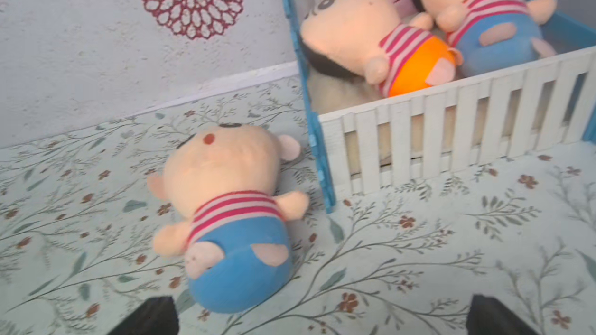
forward reach from the gripper tips to the plush doll at (219, 180) (centimeters): 17
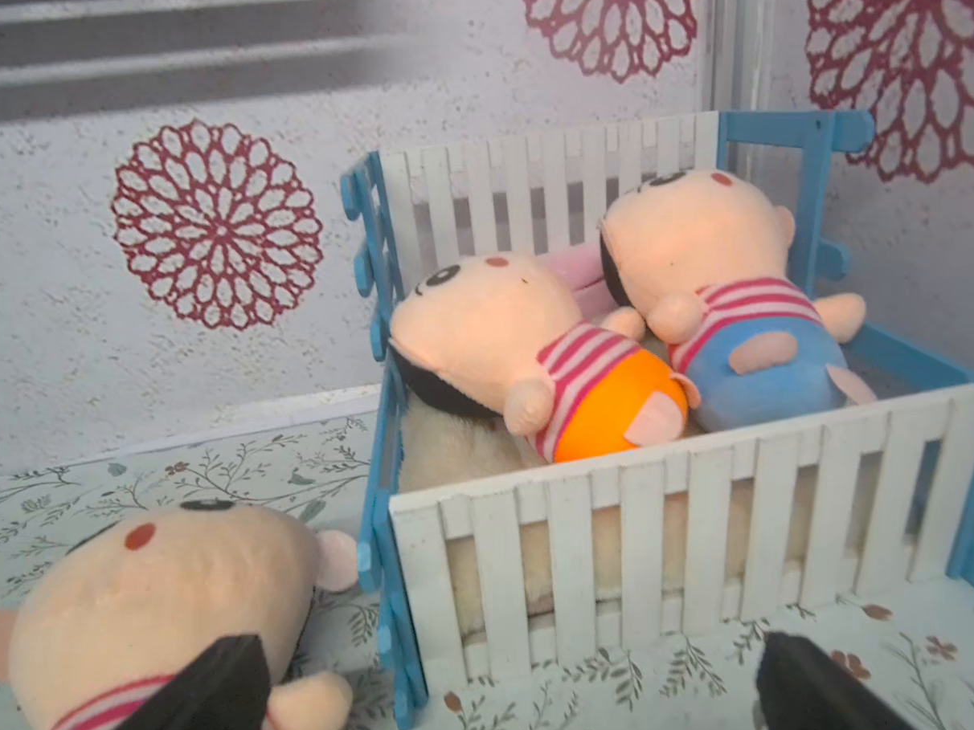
forward reach from the gripper tips to the plush doll at (205, 571) (centimeters): 10
